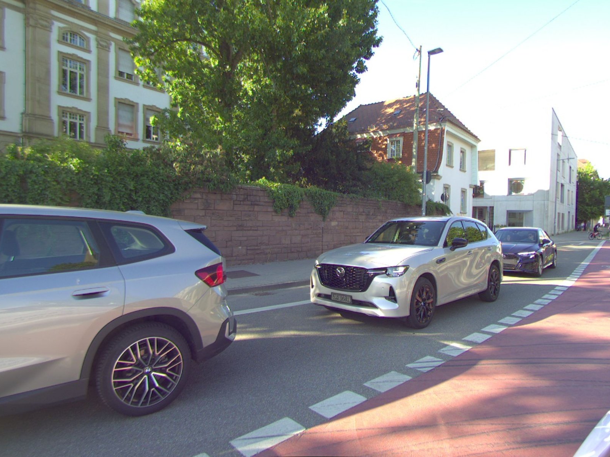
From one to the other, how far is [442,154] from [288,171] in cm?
1282

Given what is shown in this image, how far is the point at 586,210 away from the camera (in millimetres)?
64161

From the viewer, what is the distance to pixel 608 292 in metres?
8.15

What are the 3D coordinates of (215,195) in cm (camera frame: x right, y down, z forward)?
(-261, -92, 1112)

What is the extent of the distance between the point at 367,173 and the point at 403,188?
278 cm

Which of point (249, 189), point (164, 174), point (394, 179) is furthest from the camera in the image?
point (394, 179)

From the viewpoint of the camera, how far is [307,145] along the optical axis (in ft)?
49.9

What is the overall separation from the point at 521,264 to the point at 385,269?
23.9 ft

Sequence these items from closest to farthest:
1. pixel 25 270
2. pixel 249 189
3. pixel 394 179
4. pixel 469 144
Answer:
pixel 25 270 < pixel 249 189 < pixel 394 179 < pixel 469 144

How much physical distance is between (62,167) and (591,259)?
18.3 m

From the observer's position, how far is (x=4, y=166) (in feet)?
26.5

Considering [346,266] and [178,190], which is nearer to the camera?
[346,266]

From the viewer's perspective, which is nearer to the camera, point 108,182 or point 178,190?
point 108,182

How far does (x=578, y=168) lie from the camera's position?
198ft

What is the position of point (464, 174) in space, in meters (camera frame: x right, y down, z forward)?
(12.65, -4.13, 29.64)

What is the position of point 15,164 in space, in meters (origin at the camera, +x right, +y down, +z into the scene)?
(-6.16, -1.31, 8.24)

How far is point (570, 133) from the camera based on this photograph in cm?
5054

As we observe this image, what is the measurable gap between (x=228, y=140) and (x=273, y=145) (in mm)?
1711

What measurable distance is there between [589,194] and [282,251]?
233ft

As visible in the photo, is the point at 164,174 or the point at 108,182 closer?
the point at 108,182

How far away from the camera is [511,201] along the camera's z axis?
4274 cm

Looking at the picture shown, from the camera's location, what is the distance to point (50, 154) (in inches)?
355

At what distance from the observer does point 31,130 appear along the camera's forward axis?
83.8 ft
